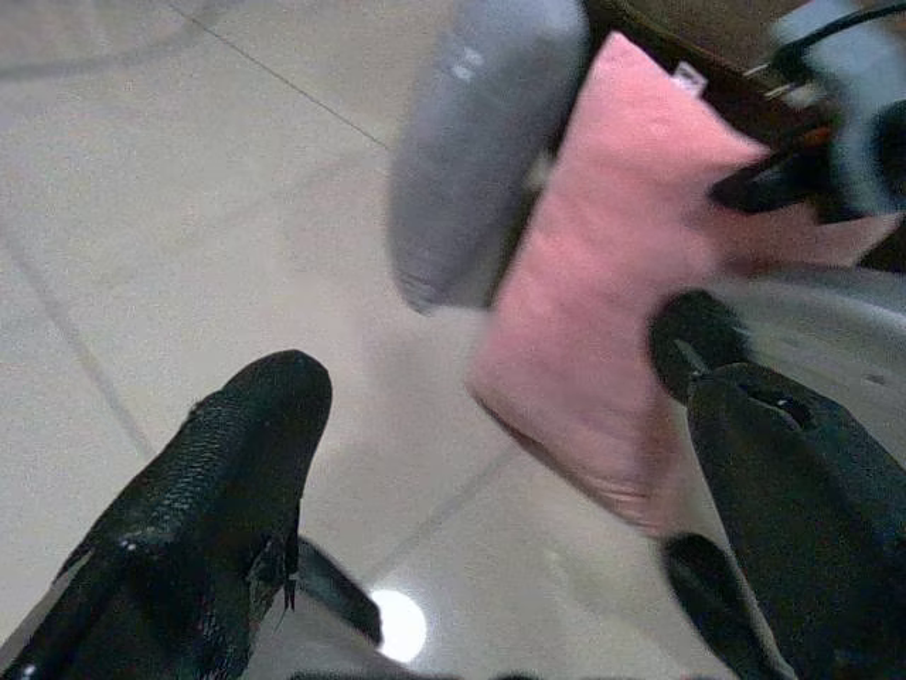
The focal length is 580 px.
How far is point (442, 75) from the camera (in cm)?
59.0
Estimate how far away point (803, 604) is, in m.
0.071
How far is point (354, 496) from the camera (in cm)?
63.5
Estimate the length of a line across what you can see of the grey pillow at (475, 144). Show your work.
Physical size ≈ 14.6 cm
Edge pixels: (411, 112), (529, 171)
Apparent size = √((529 - 411)² + (171 - 112)²) = 132 px
